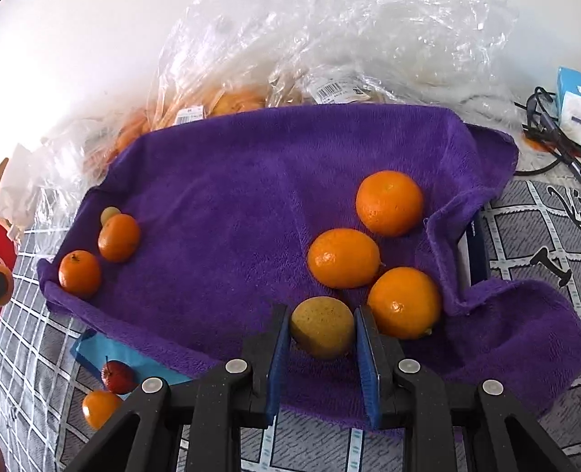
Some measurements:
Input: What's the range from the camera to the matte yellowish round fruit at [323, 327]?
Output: 10.2 centimetres
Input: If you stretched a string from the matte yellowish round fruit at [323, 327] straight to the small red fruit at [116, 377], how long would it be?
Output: 13.7 centimetres
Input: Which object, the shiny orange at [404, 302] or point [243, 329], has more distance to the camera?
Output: point [243, 329]
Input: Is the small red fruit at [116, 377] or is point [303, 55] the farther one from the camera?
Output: point [303, 55]
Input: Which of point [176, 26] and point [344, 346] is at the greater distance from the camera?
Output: point [176, 26]
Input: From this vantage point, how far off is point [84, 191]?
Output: 26.2 centimetres
